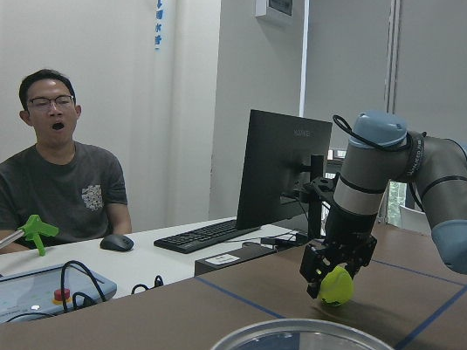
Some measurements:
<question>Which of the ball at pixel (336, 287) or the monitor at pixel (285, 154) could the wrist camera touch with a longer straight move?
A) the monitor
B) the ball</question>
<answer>A</answer>
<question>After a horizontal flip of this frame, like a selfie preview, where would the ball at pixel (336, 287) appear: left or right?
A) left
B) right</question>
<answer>A</answer>
